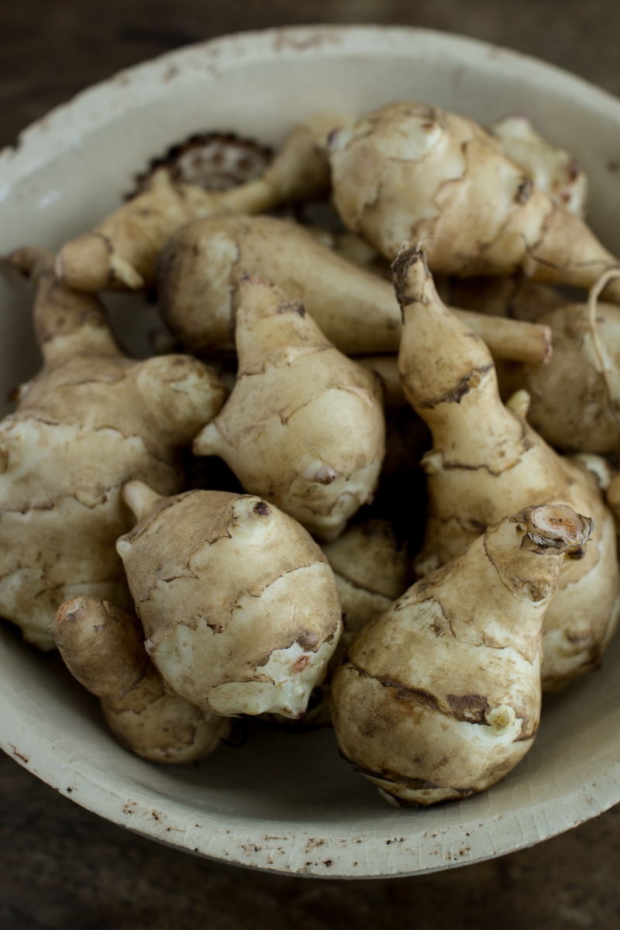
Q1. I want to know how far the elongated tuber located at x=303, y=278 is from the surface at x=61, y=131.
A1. roughly 9.8 centimeters

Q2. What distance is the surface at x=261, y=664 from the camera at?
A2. Roughly 23.1 centimeters.

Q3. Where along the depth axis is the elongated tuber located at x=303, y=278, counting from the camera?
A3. It's about 28.8 centimeters away.

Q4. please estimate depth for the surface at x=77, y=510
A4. That's 26.3 centimeters.

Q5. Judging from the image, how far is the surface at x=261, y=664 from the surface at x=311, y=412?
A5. Looks like 6.2 centimeters.

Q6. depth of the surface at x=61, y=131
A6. 32.2 centimeters from the camera.

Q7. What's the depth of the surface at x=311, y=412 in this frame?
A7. Its depth is about 25.1 centimeters.

